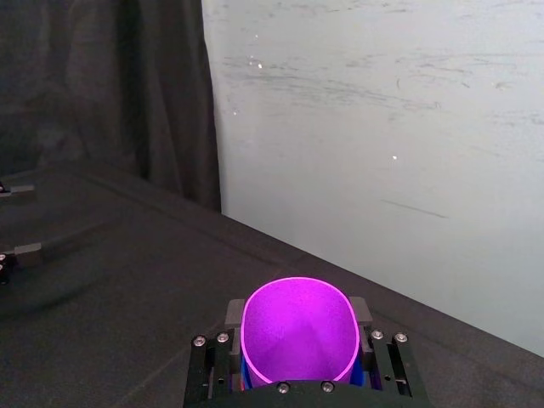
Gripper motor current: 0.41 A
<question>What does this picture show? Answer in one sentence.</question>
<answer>A robot gripper holds a bright pinkish-purple cup above a dark cloth-covered surface beside a pale wall.</answer>
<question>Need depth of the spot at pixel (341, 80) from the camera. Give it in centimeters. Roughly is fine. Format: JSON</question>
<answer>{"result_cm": 61}</answer>
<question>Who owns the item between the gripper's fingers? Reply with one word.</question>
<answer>Unknown</answer>
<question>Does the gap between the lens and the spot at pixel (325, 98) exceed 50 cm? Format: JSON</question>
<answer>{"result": true}</answer>
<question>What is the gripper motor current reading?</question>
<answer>0.41 A</answer>
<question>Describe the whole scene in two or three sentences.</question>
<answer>A bright magenta cup sits between the black fingers of a gripper at the bottom of the view. Beneath it is a surface covered in dark fabric, with a scuffed pale grey wall on the right and a dark curtain at the back left. Parts of another dark device poke in at the left edge.</answer>
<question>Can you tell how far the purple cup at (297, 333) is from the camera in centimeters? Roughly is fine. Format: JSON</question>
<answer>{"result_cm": 19}</answer>
